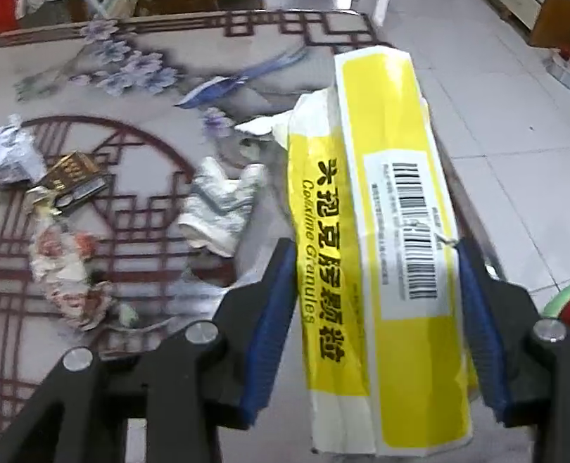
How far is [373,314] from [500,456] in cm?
25.9

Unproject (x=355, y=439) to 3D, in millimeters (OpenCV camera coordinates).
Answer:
(16, 58, 108)

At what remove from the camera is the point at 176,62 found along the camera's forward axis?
1.764ft

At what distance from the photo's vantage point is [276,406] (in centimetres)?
30.2

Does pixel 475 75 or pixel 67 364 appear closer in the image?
pixel 67 364

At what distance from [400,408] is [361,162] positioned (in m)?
0.068

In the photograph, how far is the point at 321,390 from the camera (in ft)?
0.373

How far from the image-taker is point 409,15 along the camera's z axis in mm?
2173

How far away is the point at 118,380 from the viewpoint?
0.262 ft

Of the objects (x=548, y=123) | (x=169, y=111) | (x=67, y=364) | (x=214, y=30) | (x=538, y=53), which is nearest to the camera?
(x=67, y=364)

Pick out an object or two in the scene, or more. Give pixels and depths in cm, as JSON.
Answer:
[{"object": "printed wrapper", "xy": [68, 269], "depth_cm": 29.6}, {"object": "dark wrapper", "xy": [75, 177], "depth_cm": 39.7}, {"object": "white crumpled bag", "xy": [223, 205], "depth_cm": 34.7}]

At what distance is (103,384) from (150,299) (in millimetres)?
285

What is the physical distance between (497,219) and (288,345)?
4.013 ft

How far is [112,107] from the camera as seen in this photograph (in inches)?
19.04

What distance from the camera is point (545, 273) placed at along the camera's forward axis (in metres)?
1.201

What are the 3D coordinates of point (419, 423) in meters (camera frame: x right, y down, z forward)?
(0.032, 0.052, 0.102)

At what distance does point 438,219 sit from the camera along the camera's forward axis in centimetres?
11.0

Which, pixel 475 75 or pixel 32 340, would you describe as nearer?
pixel 32 340
